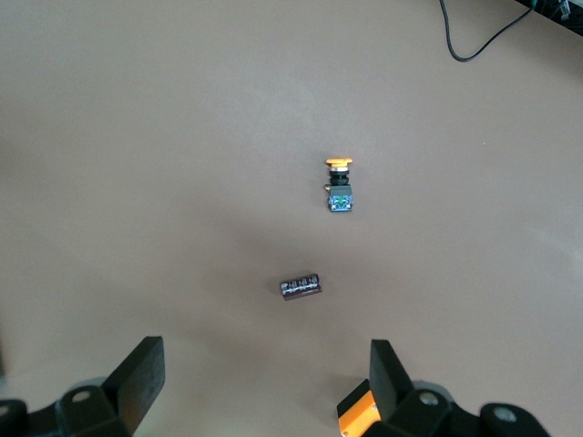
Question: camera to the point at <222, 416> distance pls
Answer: approximately 615 millimeters

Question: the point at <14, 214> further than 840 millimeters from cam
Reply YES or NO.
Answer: NO

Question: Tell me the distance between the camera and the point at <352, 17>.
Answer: approximately 515 millimeters

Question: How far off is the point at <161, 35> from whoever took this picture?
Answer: approximately 522 millimeters

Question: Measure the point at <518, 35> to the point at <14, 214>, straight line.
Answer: approximately 830 millimeters

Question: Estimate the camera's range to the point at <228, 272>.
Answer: approximately 576 millimeters

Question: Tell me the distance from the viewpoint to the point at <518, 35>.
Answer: approximately 516 millimeters

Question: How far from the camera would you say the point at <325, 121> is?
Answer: approximately 538 millimeters

